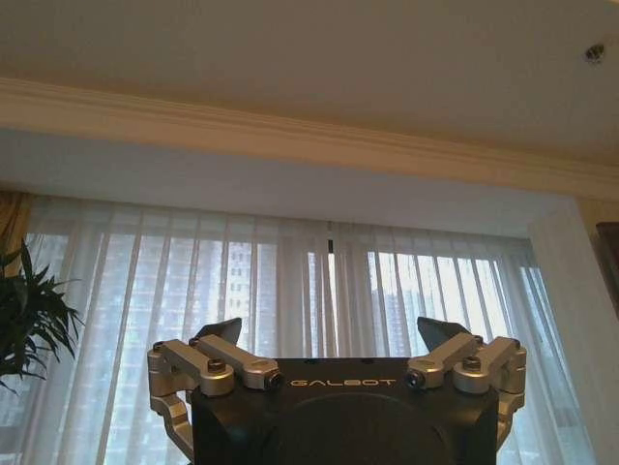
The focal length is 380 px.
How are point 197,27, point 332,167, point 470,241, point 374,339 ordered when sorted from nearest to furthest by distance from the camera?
point 197,27, point 332,167, point 374,339, point 470,241

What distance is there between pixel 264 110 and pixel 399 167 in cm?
75.9

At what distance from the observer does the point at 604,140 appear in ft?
7.037

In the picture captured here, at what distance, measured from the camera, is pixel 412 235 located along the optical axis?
294.3 cm

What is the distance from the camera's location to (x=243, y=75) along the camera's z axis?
167.6 cm

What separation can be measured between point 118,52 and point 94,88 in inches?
10.69

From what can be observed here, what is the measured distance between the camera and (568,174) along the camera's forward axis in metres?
2.276

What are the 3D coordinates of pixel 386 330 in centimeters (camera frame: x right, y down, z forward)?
(53.2, 64.9, 260.3)

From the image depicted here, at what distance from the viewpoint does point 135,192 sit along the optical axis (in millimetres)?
2161

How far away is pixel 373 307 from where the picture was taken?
2658mm

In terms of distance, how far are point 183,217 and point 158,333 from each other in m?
0.771

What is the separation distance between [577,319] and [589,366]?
260mm

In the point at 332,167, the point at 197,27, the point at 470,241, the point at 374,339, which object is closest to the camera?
the point at 197,27

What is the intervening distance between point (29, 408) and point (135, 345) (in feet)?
1.865

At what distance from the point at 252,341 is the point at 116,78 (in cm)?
158.4

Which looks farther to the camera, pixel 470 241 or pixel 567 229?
pixel 470 241

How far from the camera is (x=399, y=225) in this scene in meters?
2.642

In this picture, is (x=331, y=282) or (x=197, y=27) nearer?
(x=197, y=27)

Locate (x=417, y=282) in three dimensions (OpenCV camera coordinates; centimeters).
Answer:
(79.8, 34.1, 279.4)

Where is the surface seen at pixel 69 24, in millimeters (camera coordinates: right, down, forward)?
(-902, -796, 1431)

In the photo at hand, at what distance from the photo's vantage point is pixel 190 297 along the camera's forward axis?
2356 millimetres

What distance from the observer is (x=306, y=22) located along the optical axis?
1438 mm
